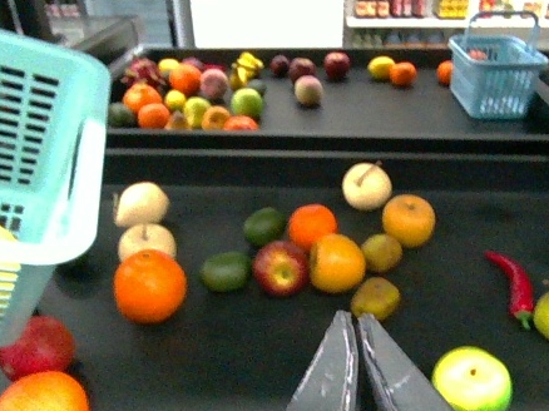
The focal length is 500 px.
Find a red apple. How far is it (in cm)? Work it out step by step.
Pixel: (278, 267)
Edge pixels: (252, 268), (307, 268)
Span in pixels = 307 - 252 = 55 px
Actual span ≈ 8.1 cm
Depth = focal length * actual span / span in pixels = 500 * 8.1 / 55 = 73.6 cm
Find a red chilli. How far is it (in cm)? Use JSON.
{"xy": [515, 281], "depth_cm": 75.5}
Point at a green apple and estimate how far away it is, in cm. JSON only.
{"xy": [471, 386], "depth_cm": 55.0}
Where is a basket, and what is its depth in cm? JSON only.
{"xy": [33, 139], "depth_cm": 56.8}
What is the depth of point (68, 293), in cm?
76.4
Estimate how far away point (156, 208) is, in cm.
89.5
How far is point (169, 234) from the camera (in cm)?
79.8
